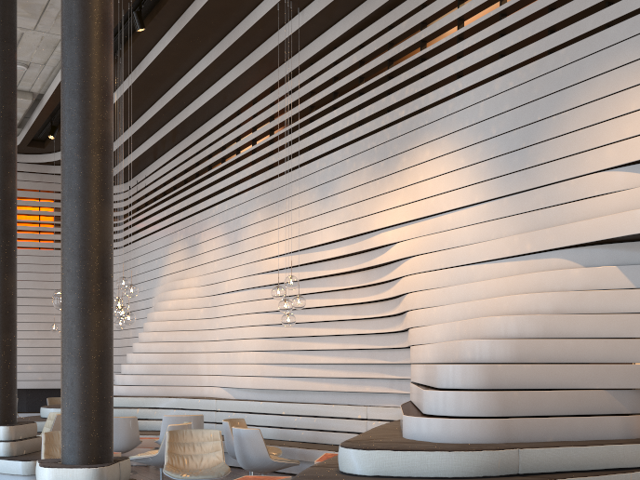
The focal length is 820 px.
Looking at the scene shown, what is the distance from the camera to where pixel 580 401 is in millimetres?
5593

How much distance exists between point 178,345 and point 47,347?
20.4ft

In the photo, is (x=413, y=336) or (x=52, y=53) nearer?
(x=413, y=336)

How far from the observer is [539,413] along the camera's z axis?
5.48 m

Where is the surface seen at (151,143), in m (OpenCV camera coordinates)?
(-3.07, -1.72, 15.34)

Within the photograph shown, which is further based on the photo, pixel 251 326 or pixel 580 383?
pixel 251 326

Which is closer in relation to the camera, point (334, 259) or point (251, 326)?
point (334, 259)

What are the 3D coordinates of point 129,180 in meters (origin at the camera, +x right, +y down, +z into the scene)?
(-4.11, -1.25, 18.07)

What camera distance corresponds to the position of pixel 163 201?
620 inches

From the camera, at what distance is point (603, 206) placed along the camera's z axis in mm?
6234

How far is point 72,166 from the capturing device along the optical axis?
19.8ft

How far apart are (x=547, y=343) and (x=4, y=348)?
6663mm

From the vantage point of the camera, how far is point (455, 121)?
7.90 meters

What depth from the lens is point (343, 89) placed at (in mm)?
10103

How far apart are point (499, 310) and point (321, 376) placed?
442 centimetres

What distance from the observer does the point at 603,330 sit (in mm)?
5859

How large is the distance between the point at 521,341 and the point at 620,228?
107cm

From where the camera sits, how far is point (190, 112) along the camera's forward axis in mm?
13493

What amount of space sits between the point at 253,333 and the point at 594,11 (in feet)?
21.6

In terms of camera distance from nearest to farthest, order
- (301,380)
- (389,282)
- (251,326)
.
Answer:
(389,282), (301,380), (251,326)

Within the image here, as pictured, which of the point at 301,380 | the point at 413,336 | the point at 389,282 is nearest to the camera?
the point at 413,336

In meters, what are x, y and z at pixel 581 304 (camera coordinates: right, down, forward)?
(1.93, 0.48, 6.04)

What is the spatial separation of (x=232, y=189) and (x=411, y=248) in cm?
482
